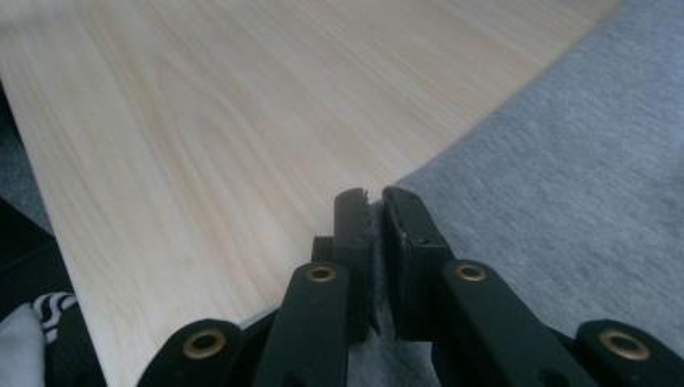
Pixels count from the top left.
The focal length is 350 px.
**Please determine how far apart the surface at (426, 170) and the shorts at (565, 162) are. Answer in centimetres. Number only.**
4.1

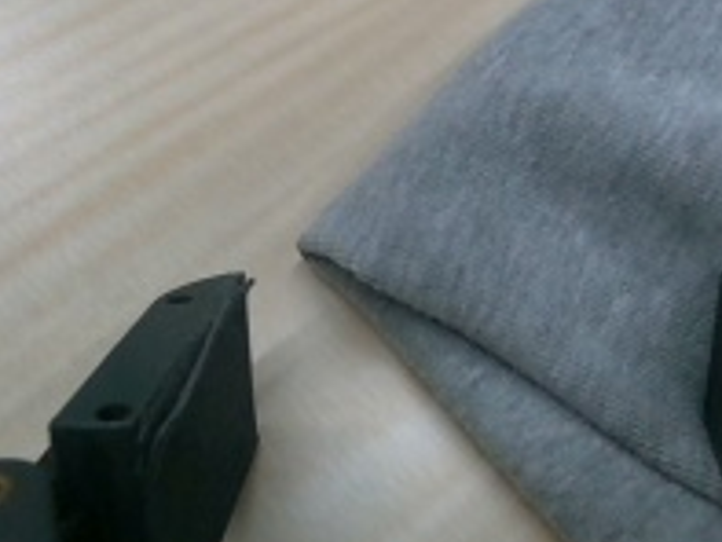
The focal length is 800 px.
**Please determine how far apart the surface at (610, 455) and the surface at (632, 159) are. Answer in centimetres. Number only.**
3.9

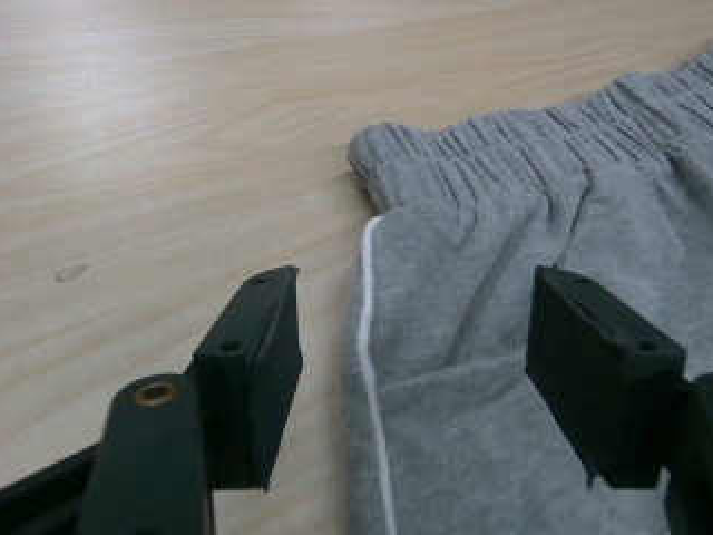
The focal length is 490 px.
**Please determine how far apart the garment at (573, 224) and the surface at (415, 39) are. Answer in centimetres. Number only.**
12.9

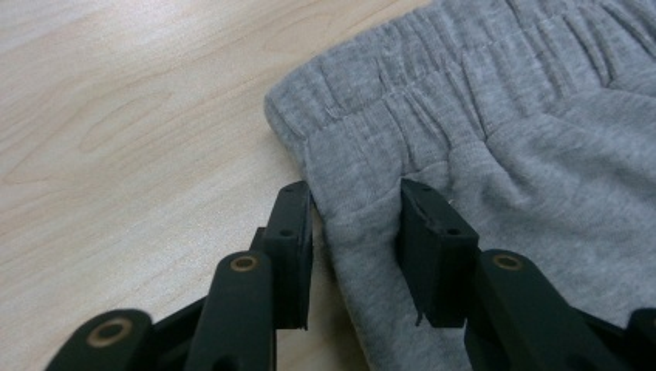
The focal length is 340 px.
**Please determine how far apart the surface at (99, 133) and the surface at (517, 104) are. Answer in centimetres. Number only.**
14.1

